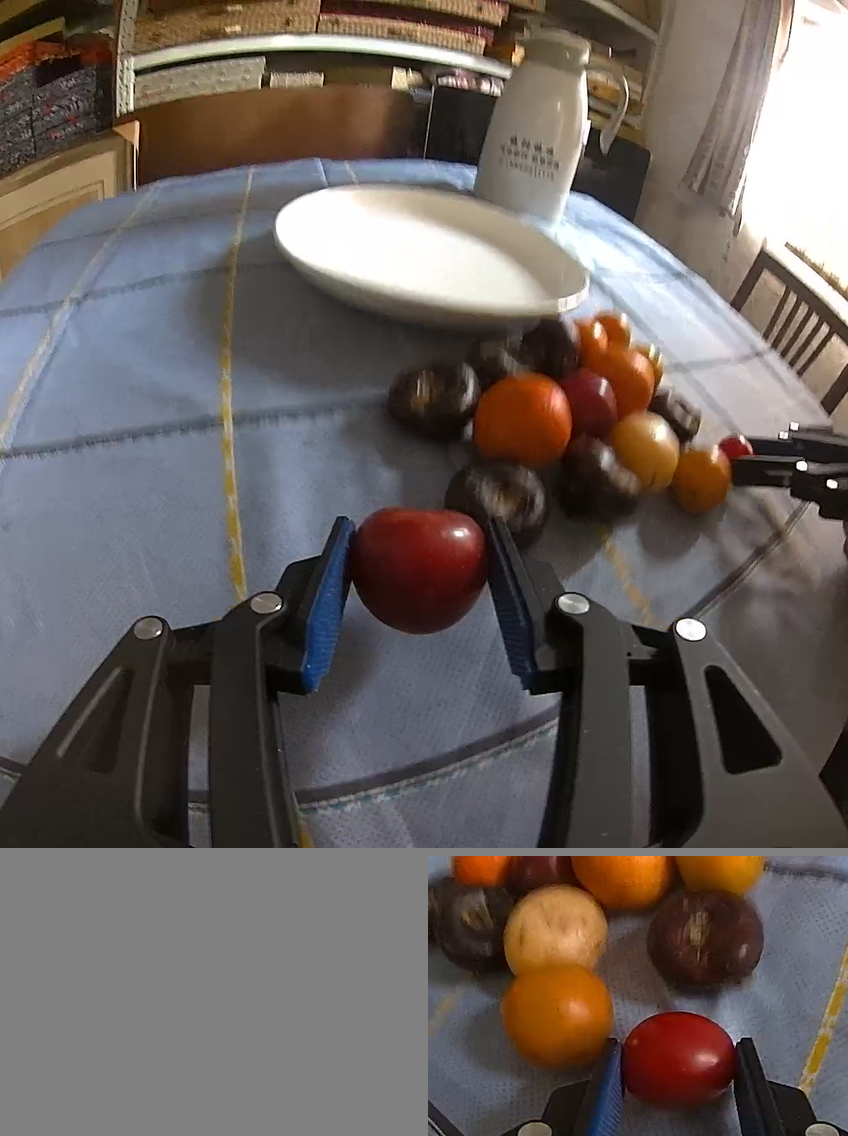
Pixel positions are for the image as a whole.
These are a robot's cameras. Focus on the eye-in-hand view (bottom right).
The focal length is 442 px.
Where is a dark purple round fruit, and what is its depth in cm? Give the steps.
Pixel: (704, 938)
Edges: (646, 939), (763, 944)
Apparent size = sqrt((763 - 646)^2 + (944 - 939)^2) = 117 px
Physical size: about 4.2 cm
Distance from the camera = focal length * physical size / apparent size = 442 * 4.2 / 117 = 15.9 cm
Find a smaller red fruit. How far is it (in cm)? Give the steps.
Pixel: (679, 1060)
Edges: (621, 1060), (734, 1060)
Apparent size = 734 - 621 = 113 px
Physical size: about 3.0 cm
Distance from the camera = focal length * physical size / apparent size = 442 * 3.0 / 113 = 11.7 cm
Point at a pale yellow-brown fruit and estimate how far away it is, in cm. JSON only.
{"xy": [554, 927], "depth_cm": 15.7}
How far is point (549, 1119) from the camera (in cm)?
8.4
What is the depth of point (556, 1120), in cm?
8.4
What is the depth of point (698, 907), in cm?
15.8
